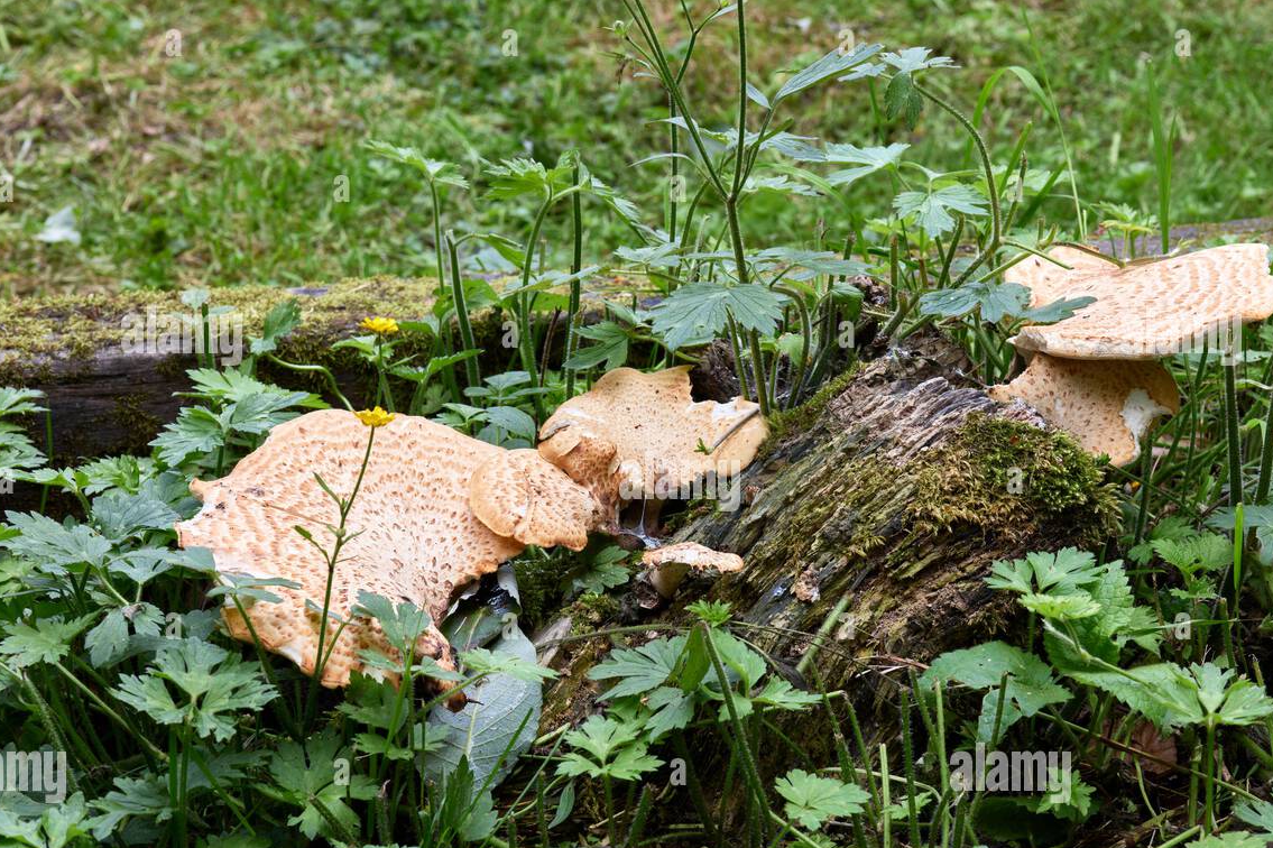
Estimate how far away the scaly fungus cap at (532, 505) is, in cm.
260.7
